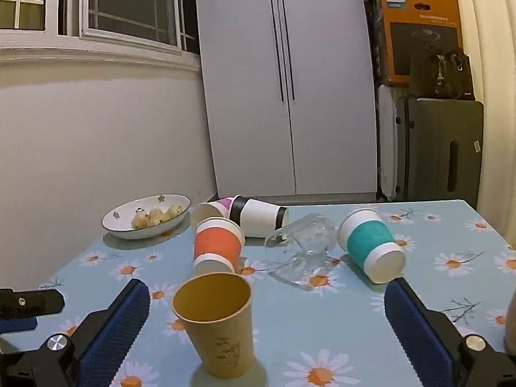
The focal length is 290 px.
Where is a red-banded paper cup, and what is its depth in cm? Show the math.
Position in the image: (219, 239)
Edges: (194, 246), (242, 246)
Apparent span = 242 - 194 = 48 px
Actual span ≈ 6.7 cm
Depth = focal length * actual span / apparent span = 290 * 6.7 / 48 = 40.5 cm
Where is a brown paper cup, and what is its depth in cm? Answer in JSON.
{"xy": [211, 305], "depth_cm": 26.1}
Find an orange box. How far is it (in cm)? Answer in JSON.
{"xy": [407, 13], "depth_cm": 106.5}
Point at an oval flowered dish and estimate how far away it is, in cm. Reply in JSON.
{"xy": [116, 222], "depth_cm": 60.7}
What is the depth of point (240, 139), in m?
1.763
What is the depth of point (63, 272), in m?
0.435
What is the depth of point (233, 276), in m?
0.259
